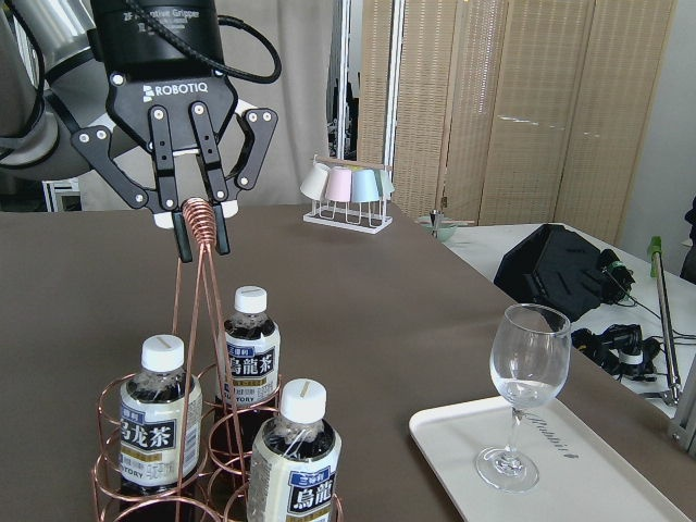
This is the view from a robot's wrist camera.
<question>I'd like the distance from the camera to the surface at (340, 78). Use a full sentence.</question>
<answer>The distance from the camera to the surface at (340, 78) is 210.0 centimeters.</answer>
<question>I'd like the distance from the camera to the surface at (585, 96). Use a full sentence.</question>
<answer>The distance from the camera to the surface at (585, 96) is 233.8 centimeters.</answer>
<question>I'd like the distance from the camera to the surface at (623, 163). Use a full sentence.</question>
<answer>The distance from the camera to the surface at (623, 163) is 249.4 centimeters.</answer>
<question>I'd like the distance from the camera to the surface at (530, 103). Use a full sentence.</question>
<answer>The distance from the camera to the surface at (530, 103) is 230.5 centimeters.</answer>
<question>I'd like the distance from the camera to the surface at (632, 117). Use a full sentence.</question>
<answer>The distance from the camera to the surface at (632, 117) is 241.2 centimeters.</answer>
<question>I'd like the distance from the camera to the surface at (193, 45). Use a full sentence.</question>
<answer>The distance from the camera to the surface at (193, 45) is 33.7 centimeters.</answer>
